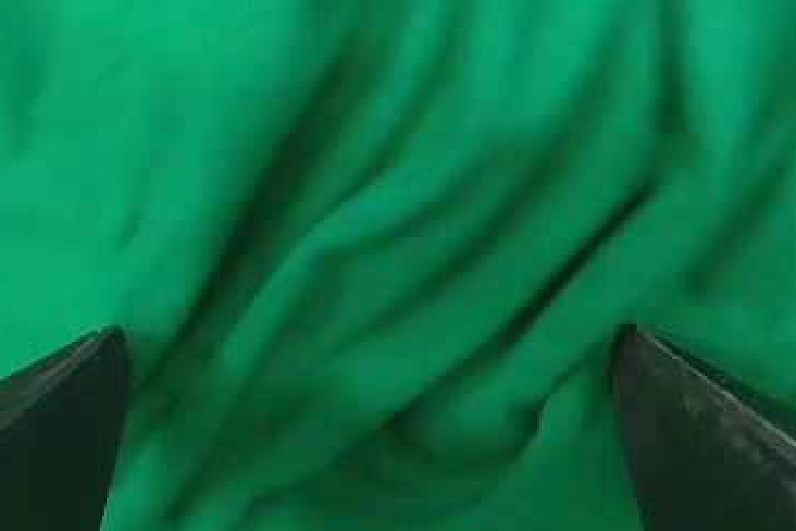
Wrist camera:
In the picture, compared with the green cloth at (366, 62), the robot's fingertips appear lower.
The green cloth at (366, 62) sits 5 cm from the gripper's fingertips.
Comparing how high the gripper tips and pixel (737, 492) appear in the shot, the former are higher.
